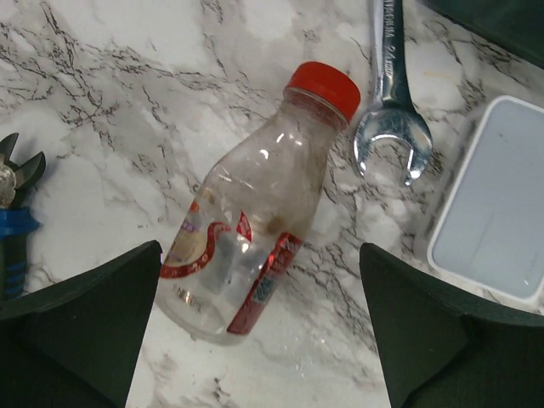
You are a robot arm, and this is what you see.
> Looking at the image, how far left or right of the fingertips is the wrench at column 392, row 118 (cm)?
About 7.7 cm to the right.
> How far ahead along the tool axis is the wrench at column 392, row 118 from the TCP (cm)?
Close to 8.6 cm.
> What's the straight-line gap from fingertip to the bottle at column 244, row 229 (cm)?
It measures 2.1 cm.
